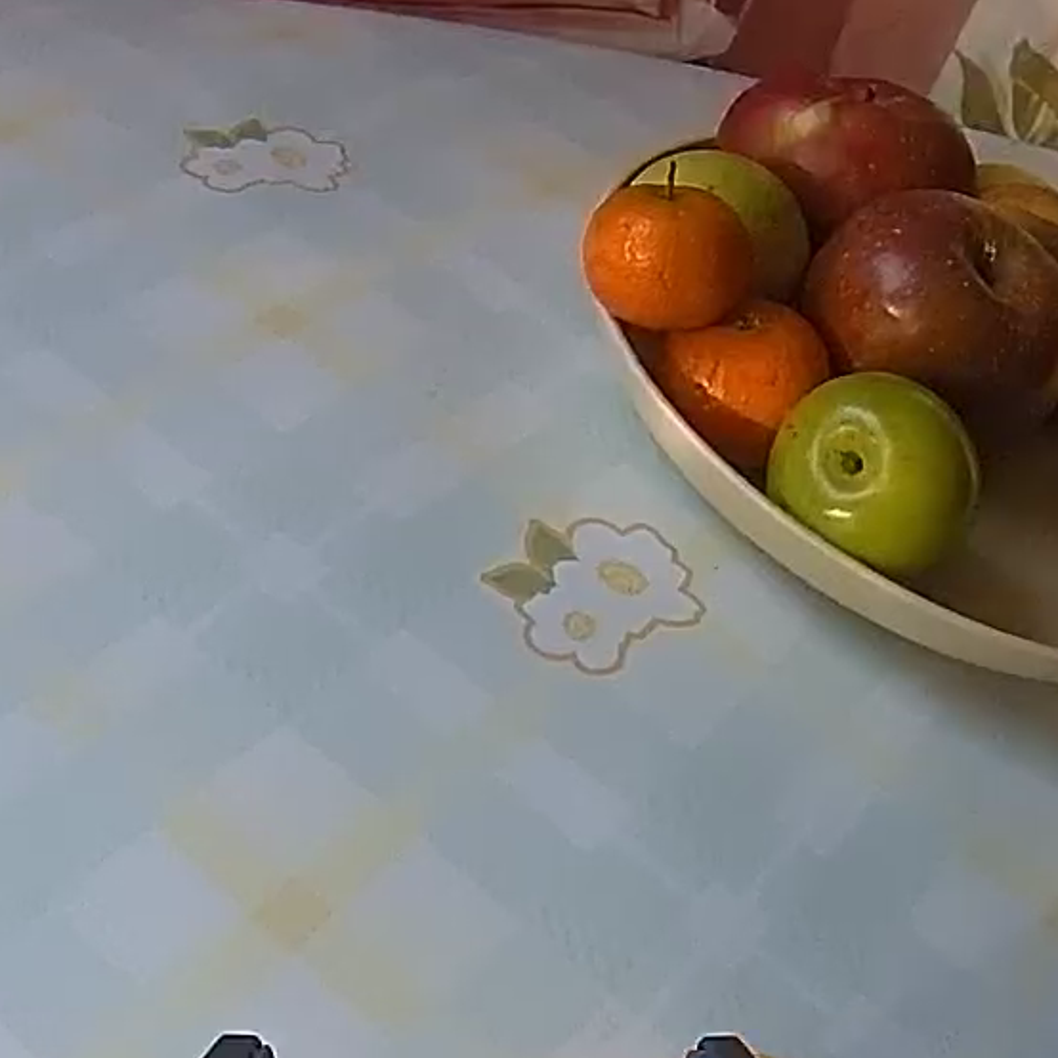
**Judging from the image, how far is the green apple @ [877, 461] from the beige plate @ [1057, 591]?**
3.2 in

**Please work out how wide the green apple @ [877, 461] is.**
1.7 in

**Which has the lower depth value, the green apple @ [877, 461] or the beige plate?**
The green apple

